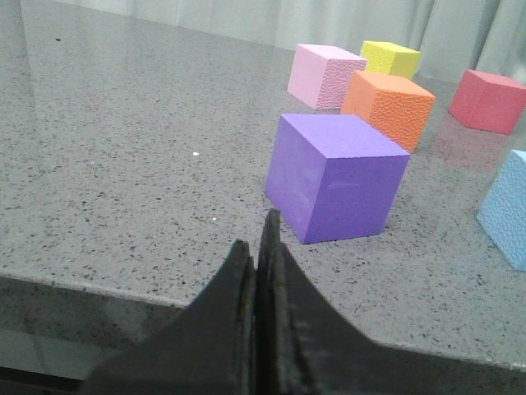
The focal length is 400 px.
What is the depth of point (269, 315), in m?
0.093
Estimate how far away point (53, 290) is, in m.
0.185
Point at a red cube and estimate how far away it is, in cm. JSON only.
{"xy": [488, 102], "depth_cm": 50.0}
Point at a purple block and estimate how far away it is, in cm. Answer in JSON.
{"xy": [337, 170], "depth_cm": 22.1}
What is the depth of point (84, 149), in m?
0.293
